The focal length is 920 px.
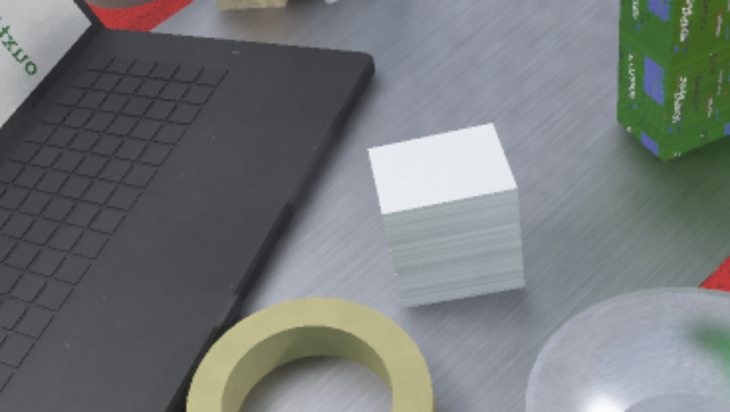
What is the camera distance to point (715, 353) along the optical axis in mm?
411

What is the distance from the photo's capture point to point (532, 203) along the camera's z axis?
1.643 feet

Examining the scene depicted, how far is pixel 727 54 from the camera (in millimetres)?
471

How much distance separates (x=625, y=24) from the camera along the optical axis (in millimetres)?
479

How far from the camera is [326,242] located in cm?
50.2

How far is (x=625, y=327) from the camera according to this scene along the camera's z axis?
0.412m

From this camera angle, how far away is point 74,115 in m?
0.594

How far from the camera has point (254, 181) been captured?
52.5 cm

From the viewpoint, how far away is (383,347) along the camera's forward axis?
422 mm
